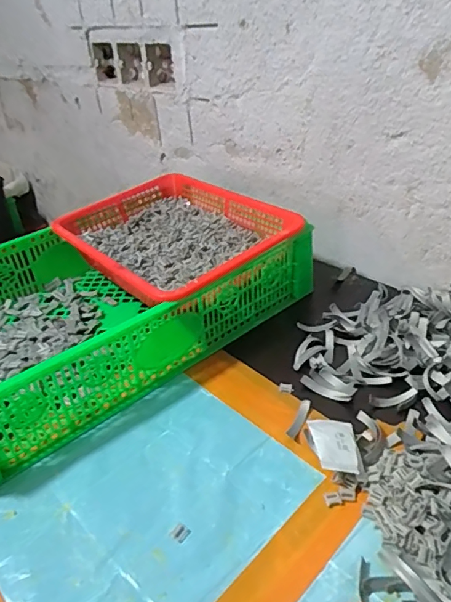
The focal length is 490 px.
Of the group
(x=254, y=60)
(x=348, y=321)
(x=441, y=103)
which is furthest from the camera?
(x=254, y=60)

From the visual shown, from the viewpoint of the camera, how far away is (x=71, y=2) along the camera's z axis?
932 millimetres

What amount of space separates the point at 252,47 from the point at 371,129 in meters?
0.214

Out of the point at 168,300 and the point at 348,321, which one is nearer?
the point at 168,300

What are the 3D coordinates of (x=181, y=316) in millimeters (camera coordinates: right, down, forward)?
(-48, 17, 531)

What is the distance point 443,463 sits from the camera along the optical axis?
0.417 m

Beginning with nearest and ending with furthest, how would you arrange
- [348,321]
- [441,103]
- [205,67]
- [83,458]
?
[83,458], [441,103], [348,321], [205,67]

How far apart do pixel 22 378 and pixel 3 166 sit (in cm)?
126.8

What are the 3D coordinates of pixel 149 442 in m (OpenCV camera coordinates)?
(-0.073, 0.137, 0.477)

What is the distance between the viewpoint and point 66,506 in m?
0.423

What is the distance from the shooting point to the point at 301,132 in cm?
67.8

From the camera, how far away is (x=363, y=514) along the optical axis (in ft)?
1.313

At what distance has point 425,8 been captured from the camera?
1.632 ft

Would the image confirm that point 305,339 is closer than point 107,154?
Yes

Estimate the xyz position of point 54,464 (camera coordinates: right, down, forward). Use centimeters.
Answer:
(-16.1, 15.3, 46.3)

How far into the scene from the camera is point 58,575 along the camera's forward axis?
377mm

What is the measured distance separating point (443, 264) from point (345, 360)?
18.5 cm

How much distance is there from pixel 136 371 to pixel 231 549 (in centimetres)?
20.9

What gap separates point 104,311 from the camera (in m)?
0.648

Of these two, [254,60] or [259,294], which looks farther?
[254,60]

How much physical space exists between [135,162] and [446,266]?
657 mm

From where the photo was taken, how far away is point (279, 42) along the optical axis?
0.637 m

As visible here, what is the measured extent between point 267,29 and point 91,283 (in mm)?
425
